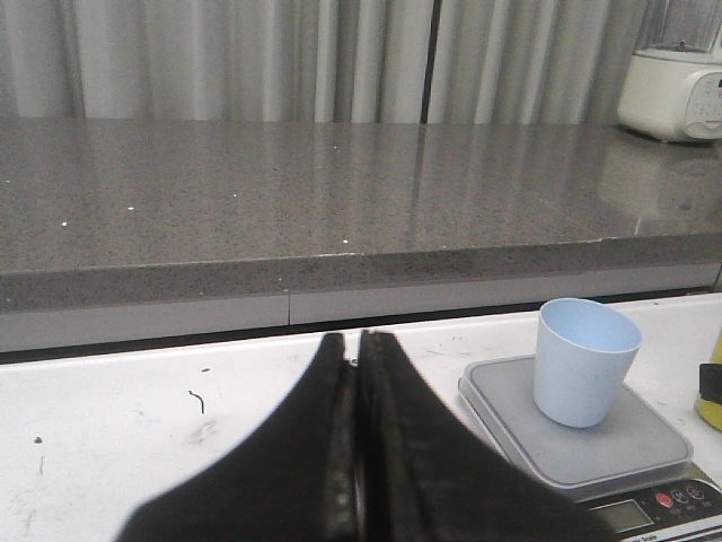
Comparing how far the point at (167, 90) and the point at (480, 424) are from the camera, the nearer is the point at (480, 424).
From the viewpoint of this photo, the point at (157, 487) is 414 millimeters away.
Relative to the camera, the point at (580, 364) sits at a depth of 412 millimeters.
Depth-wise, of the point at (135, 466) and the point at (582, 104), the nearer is the point at (135, 466).
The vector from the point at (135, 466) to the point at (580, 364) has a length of 346 millimeters.
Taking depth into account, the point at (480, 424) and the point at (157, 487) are 268 millimeters apart.
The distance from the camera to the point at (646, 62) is 1172 millimeters.
